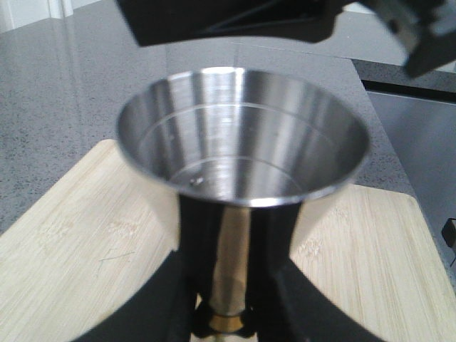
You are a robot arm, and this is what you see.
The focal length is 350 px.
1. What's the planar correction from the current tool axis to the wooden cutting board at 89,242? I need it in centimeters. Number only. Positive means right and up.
(-8.5, -5.6)
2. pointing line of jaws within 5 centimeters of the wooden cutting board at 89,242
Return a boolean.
false
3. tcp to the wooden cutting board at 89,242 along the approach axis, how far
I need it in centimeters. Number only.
9.2
